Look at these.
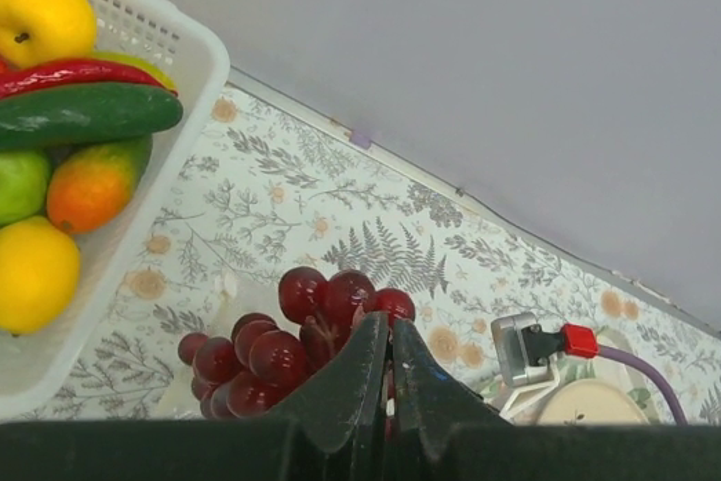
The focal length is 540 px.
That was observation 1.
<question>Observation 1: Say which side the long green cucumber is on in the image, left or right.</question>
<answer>left</answer>
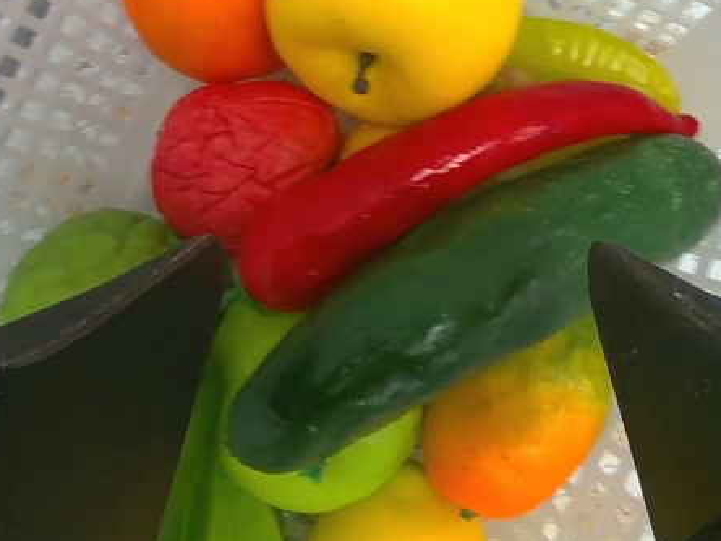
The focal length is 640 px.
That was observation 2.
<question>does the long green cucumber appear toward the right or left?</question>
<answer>right</answer>
